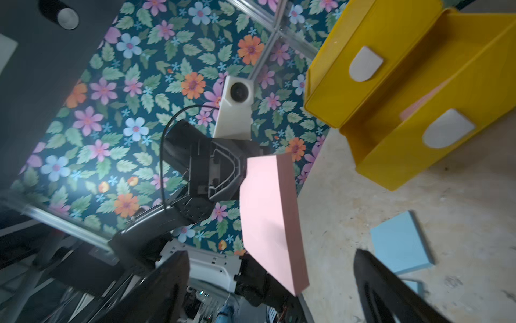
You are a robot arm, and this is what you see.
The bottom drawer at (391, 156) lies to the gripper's right.
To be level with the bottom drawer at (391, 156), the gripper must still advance 5.2 inches.
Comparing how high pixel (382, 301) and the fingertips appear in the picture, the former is lower.
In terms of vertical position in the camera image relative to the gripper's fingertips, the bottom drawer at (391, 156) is further up.
